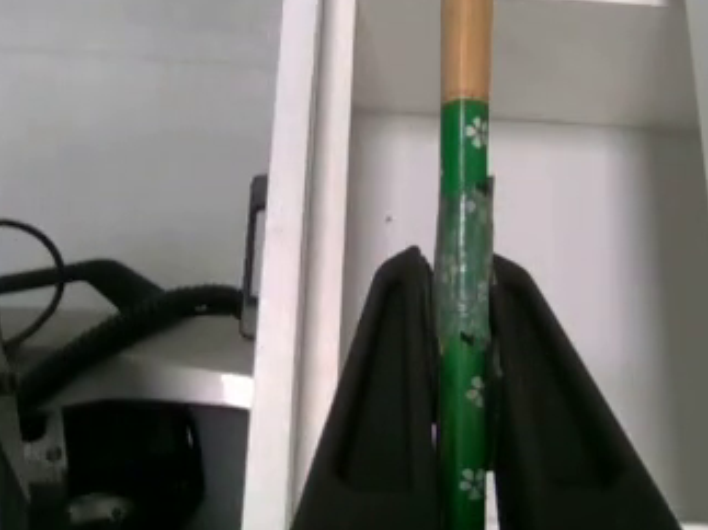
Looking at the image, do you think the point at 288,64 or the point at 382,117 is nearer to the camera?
the point at 288,64

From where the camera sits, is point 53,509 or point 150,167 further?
point 150,167

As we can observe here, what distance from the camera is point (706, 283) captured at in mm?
488

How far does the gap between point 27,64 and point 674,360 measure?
37.79 inches

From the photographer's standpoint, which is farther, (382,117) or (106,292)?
(106,292)

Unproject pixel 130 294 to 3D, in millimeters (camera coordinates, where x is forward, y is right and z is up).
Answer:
(670, -206, -29)

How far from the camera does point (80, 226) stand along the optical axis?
959 mm

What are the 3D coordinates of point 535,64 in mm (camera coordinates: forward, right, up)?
(470, 121, 133)

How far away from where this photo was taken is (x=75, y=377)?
0.62 m

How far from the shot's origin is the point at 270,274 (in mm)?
316

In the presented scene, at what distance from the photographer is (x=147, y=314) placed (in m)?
0.63

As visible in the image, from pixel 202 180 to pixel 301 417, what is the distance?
0.69 meters

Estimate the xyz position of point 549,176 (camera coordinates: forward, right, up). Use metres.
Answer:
(0.517, 0.143, 0.065)

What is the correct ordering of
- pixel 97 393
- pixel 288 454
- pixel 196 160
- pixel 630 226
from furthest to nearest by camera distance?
pixel 196 160, pixel 97 393, pixel 630 226, pixel 288 454

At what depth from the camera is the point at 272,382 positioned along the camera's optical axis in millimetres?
302

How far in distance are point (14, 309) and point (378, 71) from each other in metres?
0.39

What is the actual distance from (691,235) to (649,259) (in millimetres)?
38

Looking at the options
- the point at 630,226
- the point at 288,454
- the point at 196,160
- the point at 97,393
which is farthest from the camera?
the point at 196,160

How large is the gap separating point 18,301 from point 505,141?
481mm

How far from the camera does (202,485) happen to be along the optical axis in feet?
1.96

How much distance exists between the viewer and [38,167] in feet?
3.26

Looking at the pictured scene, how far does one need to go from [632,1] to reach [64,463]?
23.12 inches

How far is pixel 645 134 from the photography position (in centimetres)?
52.5
